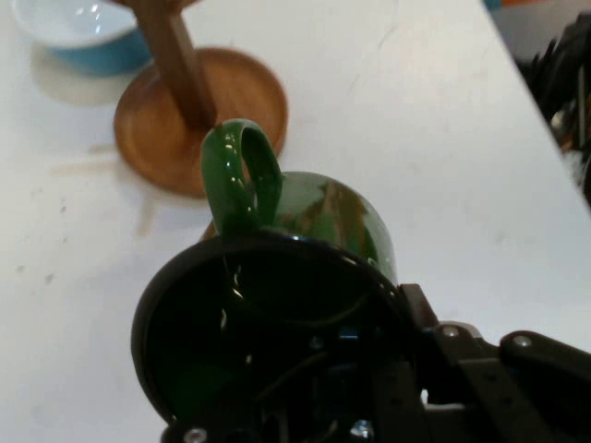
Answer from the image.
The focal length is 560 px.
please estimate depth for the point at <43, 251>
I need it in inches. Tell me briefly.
The point at <43, 251> is at a depth of 18.1 in.
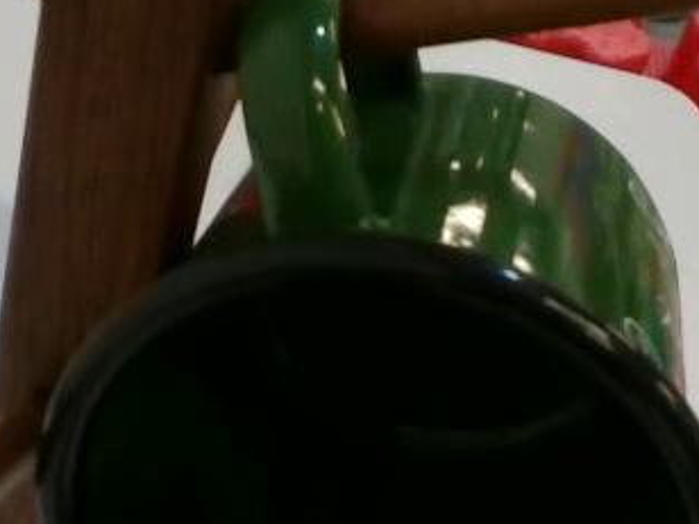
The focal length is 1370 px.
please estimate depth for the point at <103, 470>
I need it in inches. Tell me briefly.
The point at <103, 470> is at a depth of 8.1 in.
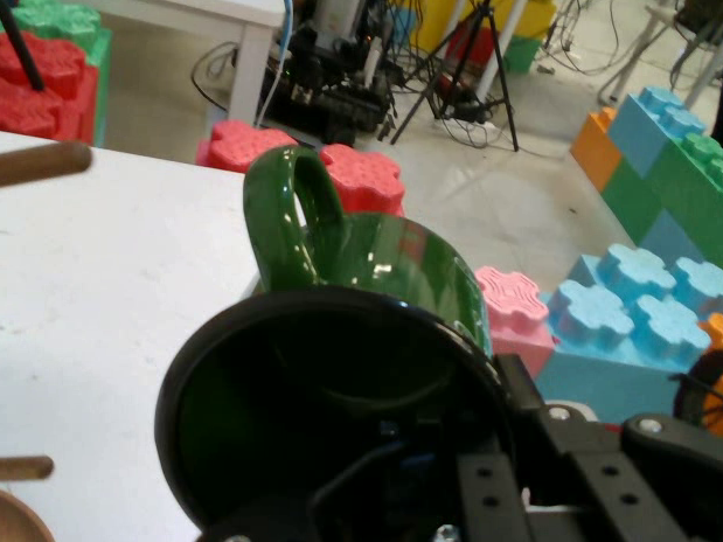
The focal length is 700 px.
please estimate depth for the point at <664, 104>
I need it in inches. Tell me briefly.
The point at <664, 104> is at a depth of 86.0 in.
